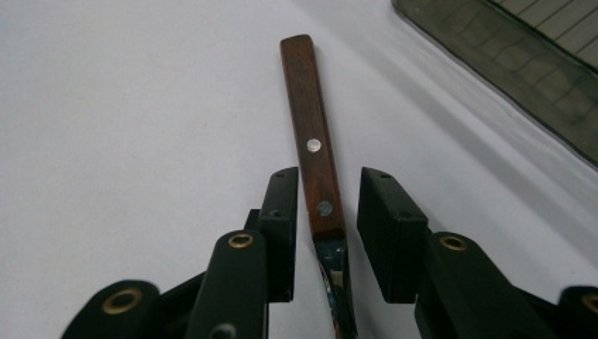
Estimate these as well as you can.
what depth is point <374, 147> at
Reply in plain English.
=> 13.3 centimetres or so.
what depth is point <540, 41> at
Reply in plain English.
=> 10.8 centimetres or so.
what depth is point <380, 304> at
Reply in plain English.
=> 11.1 centimetres or so.
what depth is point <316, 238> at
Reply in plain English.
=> 9.4 centimetres or so.
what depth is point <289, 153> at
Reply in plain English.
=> 13.6 centimetres or so.
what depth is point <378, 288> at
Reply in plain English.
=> 11.3 centimetres or so.
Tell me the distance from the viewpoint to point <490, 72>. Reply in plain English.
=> Estimated at 13.2 centimetres.
